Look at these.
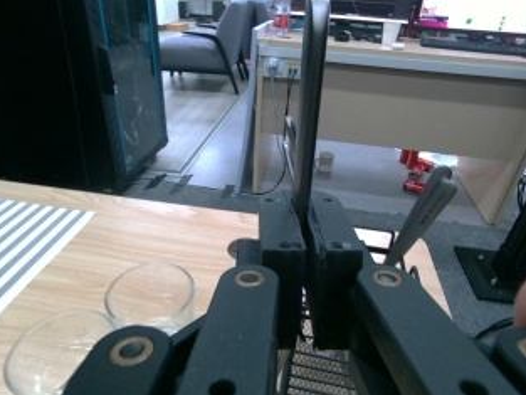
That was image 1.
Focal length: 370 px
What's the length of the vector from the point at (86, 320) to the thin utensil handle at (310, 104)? 0.28 metres
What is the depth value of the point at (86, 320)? 0.29 metres
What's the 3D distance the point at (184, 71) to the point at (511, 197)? 2.67 metres
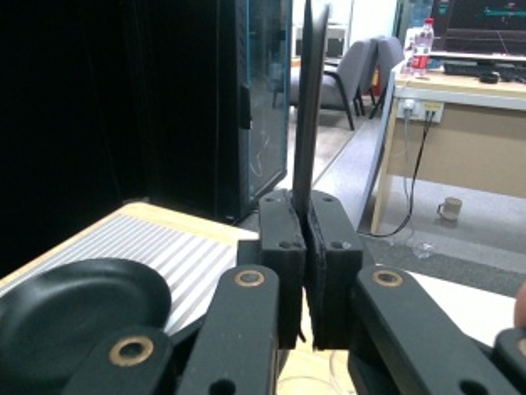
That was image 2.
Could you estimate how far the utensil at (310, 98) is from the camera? 0.09 metres
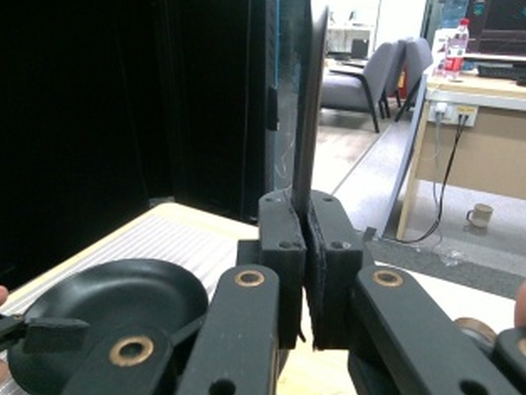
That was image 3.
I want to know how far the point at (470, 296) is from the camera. 0.48 metres
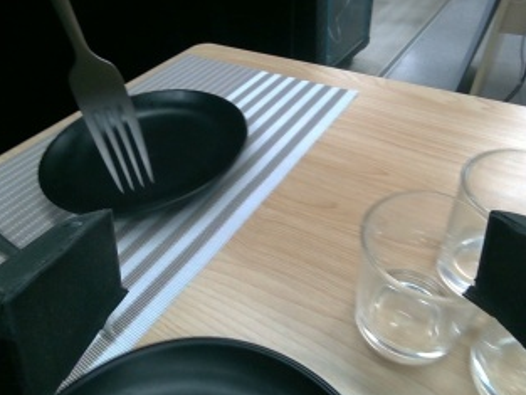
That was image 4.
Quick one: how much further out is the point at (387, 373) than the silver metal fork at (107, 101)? 0.05 metres
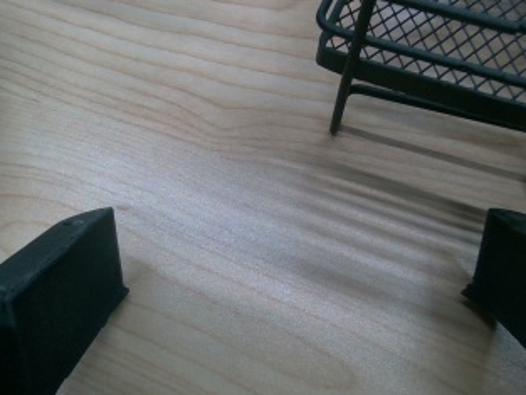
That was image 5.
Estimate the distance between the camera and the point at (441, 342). 0.09 metres
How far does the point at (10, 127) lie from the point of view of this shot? 0.12 metres
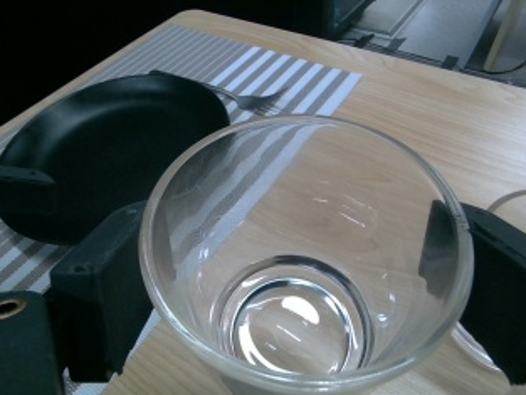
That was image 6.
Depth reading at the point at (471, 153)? 0.31 metres
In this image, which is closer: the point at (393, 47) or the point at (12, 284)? The point at (12, 284)
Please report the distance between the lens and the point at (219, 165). 0.10 metres
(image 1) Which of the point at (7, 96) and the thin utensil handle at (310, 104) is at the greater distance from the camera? The point at (7, 96)
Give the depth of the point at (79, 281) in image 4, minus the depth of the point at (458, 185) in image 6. -0.23 metres
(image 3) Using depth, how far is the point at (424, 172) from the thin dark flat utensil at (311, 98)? 1.64 metres
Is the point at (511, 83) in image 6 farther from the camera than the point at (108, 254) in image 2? Yep
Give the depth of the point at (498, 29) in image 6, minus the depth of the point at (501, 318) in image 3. 0.93 metres
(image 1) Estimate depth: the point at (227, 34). 3.24 metres
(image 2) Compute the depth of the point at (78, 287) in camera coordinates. 0.48 metres
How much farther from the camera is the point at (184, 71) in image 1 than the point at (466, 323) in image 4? 3.06 metres
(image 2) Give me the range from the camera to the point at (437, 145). 1.50 metres
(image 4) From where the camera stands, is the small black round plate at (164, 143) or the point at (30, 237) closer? The point at (30, 237)
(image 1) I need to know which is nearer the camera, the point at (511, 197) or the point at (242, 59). The point at (511, 197)
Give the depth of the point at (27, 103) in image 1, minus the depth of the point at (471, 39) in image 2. -0.25 metres
